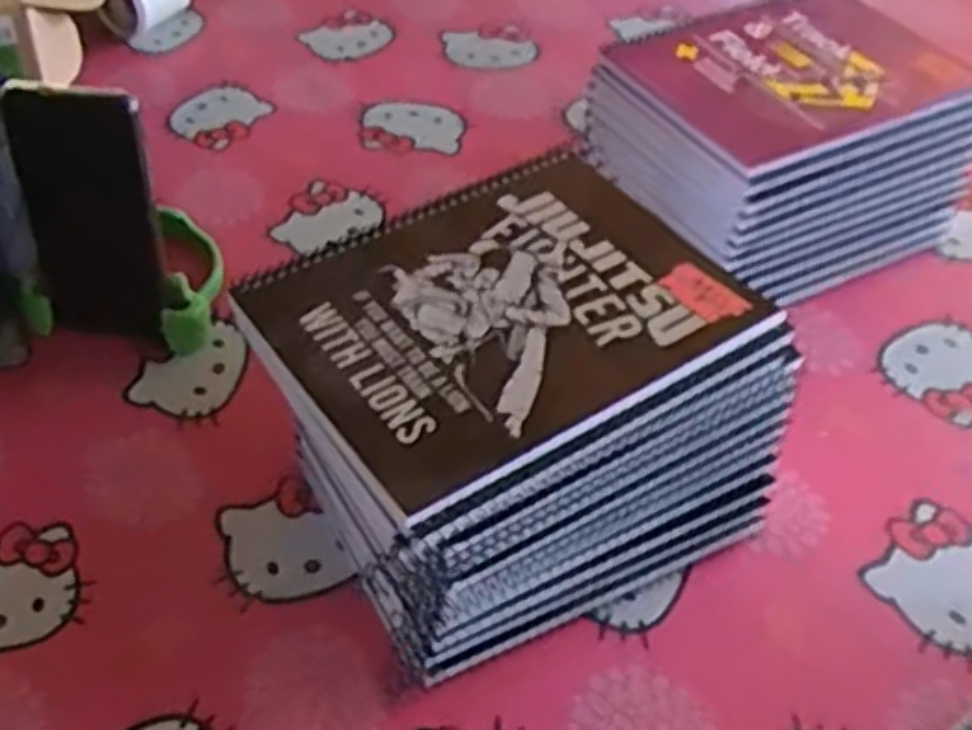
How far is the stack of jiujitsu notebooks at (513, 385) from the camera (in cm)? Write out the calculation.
Edges: (333, 521), (781, 311)
Real span ≈ 24.1 cm
Apparent span = √((781 − 333)² + (521 − 311)²) = 495 px
Focal length ≈ 1050 px
Distance from the camera = focal length × real span ÷ apparent span = 1050 × 24.1 ÷ 495 = 51.1 cm
